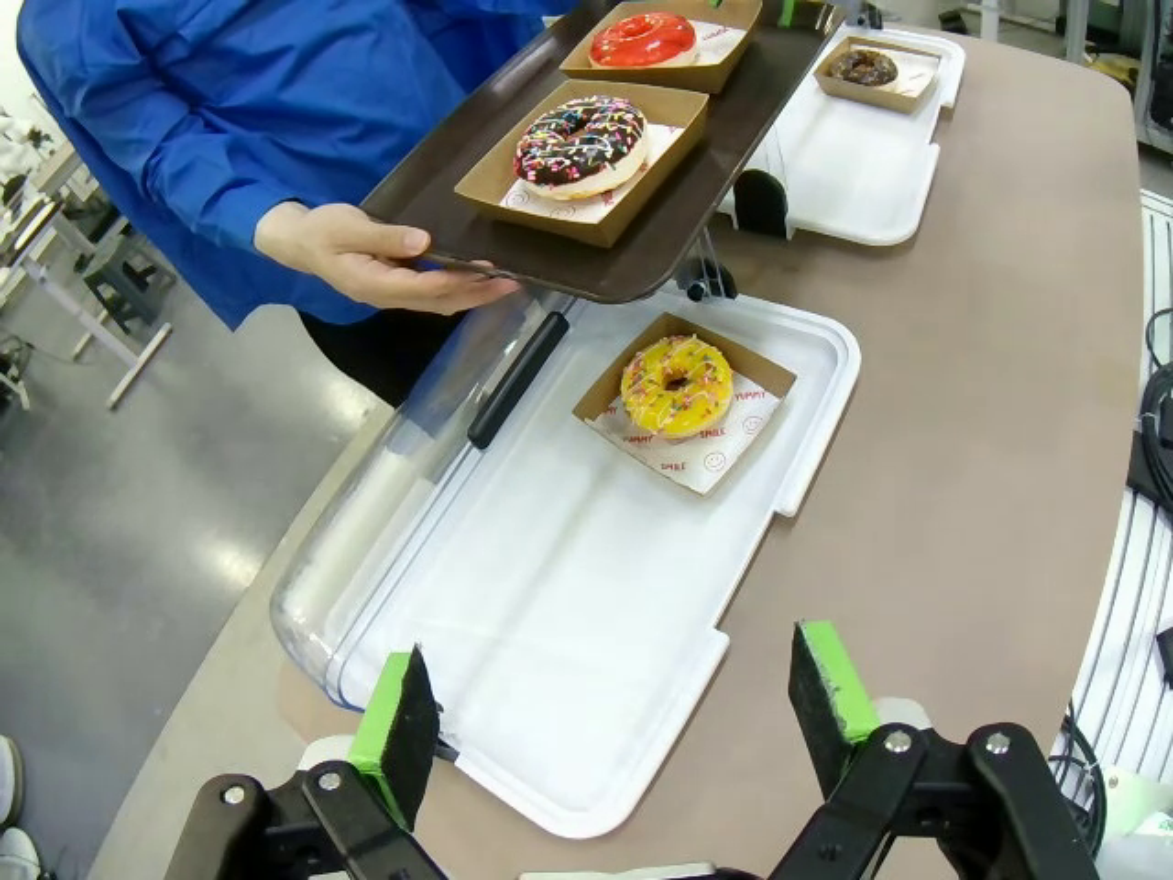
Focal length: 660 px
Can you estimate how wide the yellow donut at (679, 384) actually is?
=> 91 millimeters
